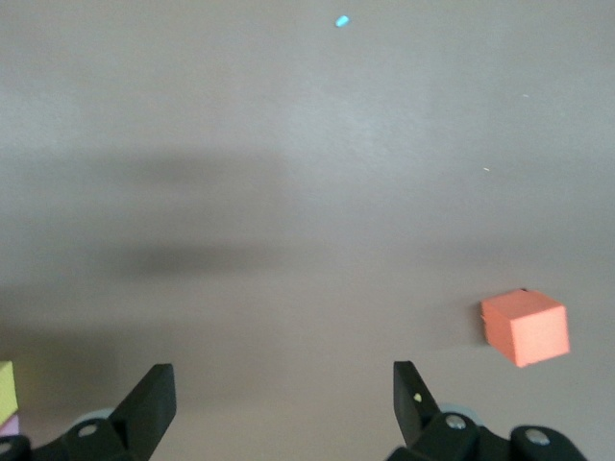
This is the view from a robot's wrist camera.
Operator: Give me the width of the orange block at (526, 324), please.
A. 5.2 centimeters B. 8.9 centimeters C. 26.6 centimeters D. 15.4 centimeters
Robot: B. 8.9 centimeters
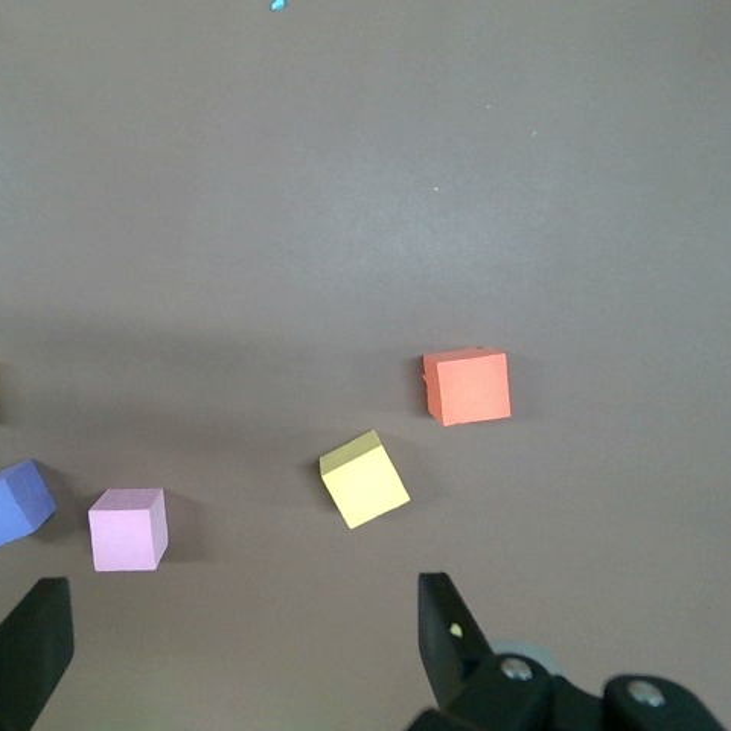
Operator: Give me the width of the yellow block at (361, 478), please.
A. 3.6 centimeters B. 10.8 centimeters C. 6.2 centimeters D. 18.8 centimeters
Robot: C. 6.2 centimeters
